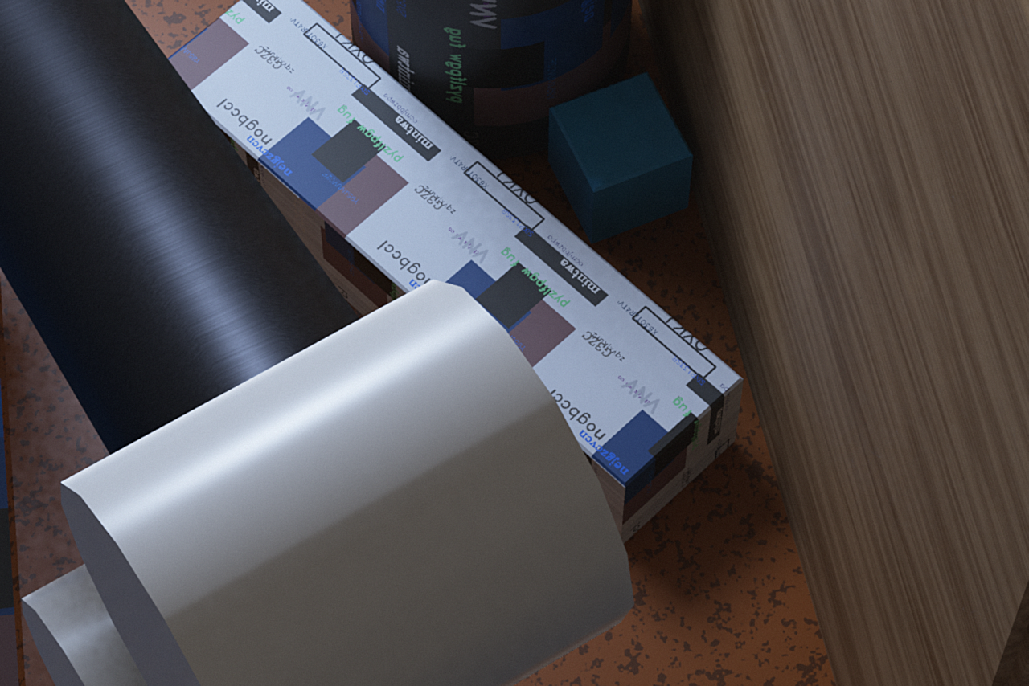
[request] Which of the surface at x=230, y=539 or the surface at x=457, y=281 is the shorter distance from the camera?
[reply] surface at x=230, y=539
[request] Which of the surface at x=674, y=63 or the surface at x=201, y=366 is the shorter distance from the camera?
[reply] surface at x=201, y=366
[request] Estimate the distance that separates the cube near x=619, y=157 and the box near x=466, y=230. Report lengths in inches.
[reply] 2.0
[request] Depth reading at the box near x=466, y=230 in inches?
[reply] 35.2
